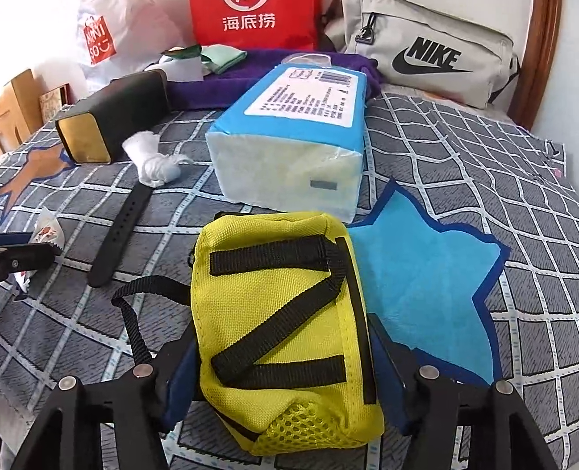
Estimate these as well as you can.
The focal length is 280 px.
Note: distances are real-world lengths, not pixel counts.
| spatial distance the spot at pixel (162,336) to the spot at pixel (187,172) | 13.7 centimetres |
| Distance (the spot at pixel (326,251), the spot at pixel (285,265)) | 1.9 centimetres |
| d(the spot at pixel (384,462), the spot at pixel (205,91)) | 35.2 centimetres |
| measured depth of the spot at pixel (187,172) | 20.9 centimetres |
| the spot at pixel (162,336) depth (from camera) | 12.0 centimetres |
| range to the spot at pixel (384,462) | 7.9 centimetres |
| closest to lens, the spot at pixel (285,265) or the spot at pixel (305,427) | the spot at pixel (305,427) |
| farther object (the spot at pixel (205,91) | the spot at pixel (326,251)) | the spot at pixel (205,91) |
